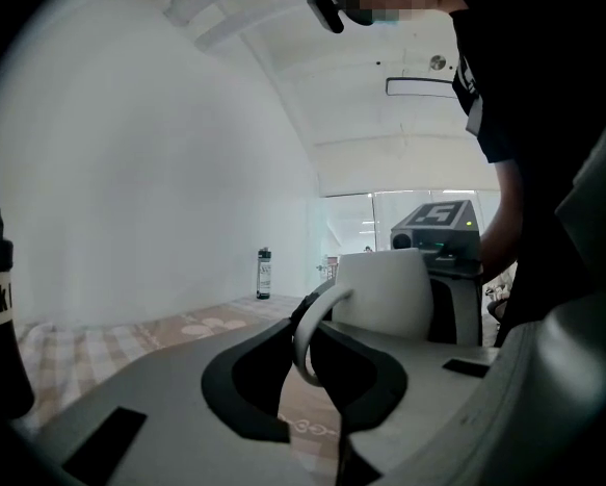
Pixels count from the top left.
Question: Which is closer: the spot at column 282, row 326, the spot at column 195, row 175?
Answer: The spot at column 282, row 326.

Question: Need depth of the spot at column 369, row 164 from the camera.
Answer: Around 211.4 cm.

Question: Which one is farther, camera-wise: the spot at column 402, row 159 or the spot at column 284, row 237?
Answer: The spot at column 402, row 159.

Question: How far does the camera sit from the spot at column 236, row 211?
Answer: Around 70.2 cm.

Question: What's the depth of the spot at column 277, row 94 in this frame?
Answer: Around 106.7 cm.

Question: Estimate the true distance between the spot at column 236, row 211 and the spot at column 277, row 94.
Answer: Around 124.3 cm.

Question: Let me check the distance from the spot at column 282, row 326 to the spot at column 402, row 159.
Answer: Around 277.1 cm.

